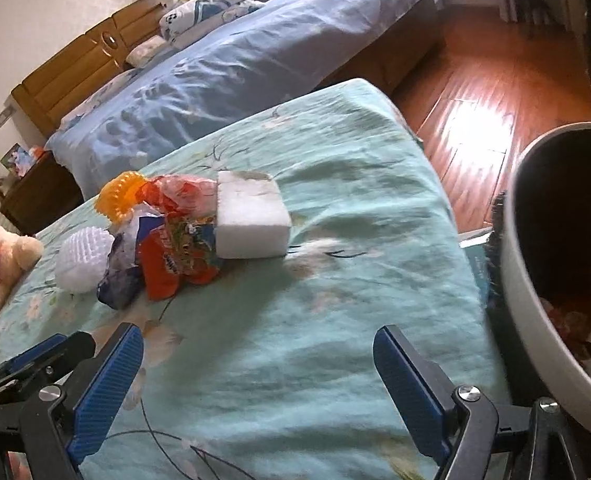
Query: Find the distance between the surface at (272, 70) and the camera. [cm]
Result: About 70.1 cm from the camera.
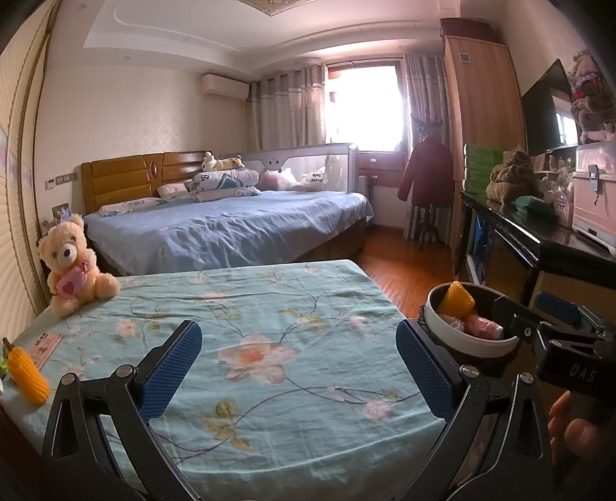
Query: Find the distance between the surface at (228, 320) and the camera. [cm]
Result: About 37.7 cm from the camera.
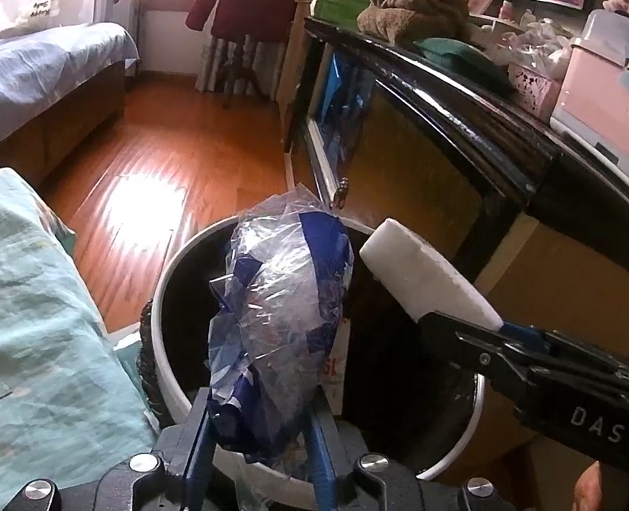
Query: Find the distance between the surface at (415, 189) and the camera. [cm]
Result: About 38.7 cm from the camera.
